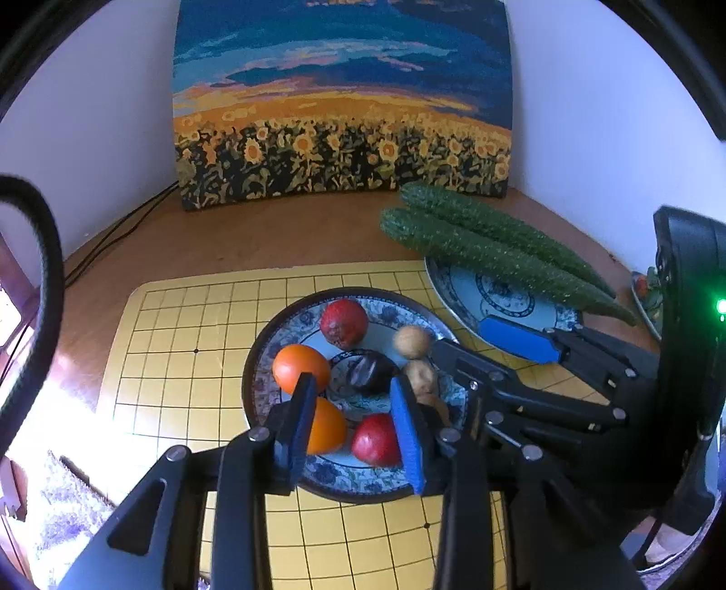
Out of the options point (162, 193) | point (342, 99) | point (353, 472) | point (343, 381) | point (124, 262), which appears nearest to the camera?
point (353, 472)

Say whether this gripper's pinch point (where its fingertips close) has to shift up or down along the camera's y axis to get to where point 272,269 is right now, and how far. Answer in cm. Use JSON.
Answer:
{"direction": "up", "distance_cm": 7.1}

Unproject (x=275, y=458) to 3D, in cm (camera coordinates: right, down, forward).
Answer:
(-2.3, 4.5, 7.3)

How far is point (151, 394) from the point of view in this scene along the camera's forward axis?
157 mm

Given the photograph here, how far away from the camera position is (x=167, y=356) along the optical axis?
0.582 ft

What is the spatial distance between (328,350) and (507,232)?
0.20 m

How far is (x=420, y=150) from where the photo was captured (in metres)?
0.33

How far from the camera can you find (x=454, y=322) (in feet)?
0.71

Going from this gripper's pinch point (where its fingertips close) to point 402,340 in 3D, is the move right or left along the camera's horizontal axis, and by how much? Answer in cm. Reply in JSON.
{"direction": "right", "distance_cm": 3.4}

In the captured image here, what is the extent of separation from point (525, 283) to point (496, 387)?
0.14 metres

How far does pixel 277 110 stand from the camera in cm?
26.2

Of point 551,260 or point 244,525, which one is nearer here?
point 244,525

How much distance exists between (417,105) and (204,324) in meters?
0.36

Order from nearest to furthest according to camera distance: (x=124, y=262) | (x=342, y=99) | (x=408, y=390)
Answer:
(x=408, y=390) → (x=124, y=262) → (x=342, y=99)

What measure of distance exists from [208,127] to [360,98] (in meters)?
0.19

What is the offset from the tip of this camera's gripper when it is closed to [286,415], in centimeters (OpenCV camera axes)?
(-2.2, 0.2, -4.0)

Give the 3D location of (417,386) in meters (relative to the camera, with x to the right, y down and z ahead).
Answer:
(0.040, 0.045, 0.157)

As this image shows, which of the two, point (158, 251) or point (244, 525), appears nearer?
point (244, 525)

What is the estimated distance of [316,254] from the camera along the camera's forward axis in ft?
0.85

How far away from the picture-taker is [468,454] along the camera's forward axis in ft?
0.22

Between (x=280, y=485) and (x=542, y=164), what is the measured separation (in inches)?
22.34

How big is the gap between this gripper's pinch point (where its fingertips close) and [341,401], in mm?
42

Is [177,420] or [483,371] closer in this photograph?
[483,371]

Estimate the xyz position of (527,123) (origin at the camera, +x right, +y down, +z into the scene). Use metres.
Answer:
(0.311, -0.329, 0.332)

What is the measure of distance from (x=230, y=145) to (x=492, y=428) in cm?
36.4

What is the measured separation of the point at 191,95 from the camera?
22.0cm

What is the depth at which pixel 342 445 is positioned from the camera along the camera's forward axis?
0.487 ft
